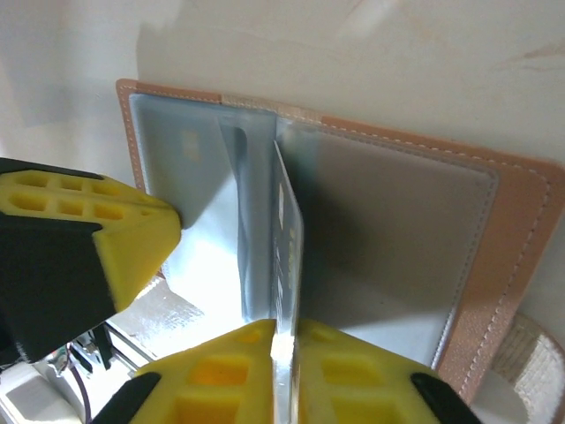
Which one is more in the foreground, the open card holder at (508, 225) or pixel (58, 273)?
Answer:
The open card holder at (508, 225).
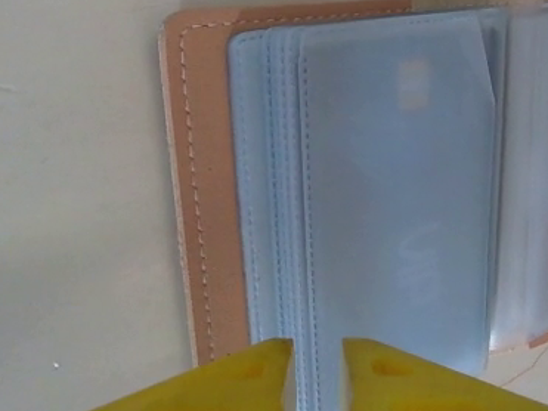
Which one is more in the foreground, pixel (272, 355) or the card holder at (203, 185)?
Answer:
Pixel (272, 355).
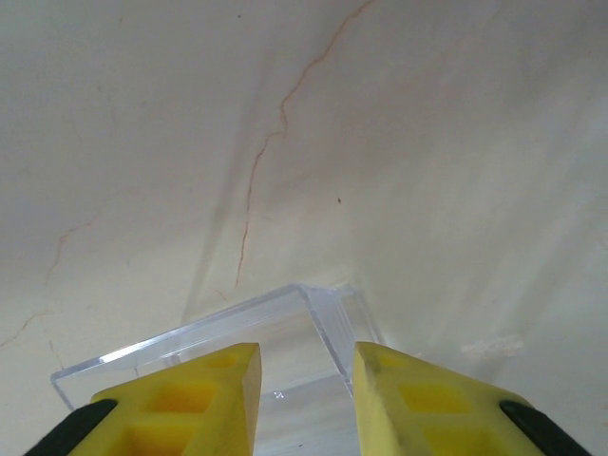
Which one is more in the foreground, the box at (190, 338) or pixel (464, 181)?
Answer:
Pixel (464, 181).
